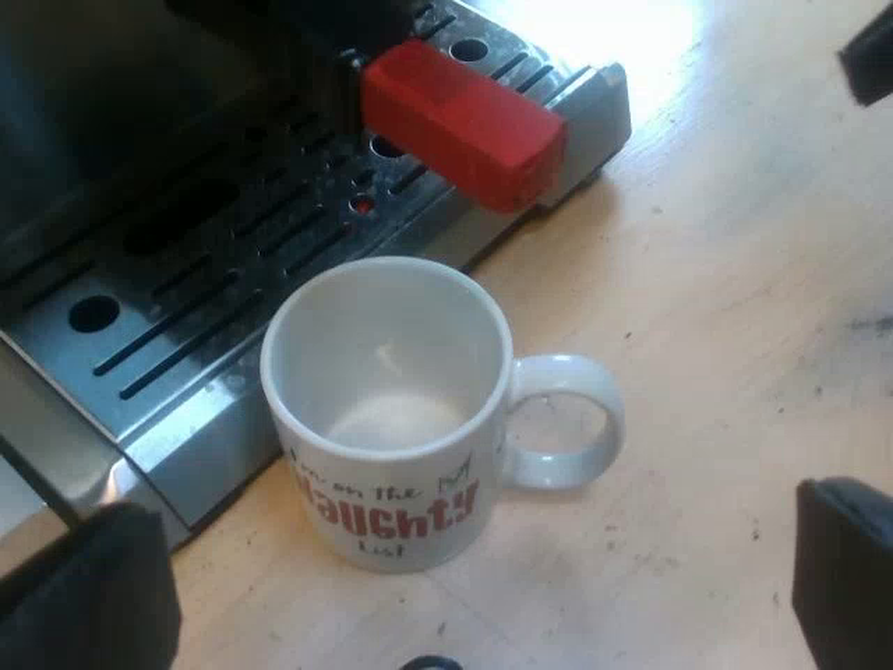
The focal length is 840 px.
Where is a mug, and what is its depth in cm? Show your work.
Position in the image: (392, 377)
Edge pixels: (358, 261), (493, 507)
Size in pixels = sqrt((493 - 358)**2 + (507 - 261)**2) = 281 px
Real size ~ 10.6 cm
Distance from the camera = focal length * real size / size in pixels = 840 * 10.6 / 281 = 31.7 cm
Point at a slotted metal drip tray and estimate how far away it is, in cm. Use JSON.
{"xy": [147, 293], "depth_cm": 33.0}
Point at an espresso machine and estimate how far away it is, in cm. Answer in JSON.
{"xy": [193, 161], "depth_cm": 37.5}
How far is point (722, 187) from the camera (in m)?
0.45
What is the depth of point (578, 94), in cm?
40.6
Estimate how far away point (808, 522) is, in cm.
11.4
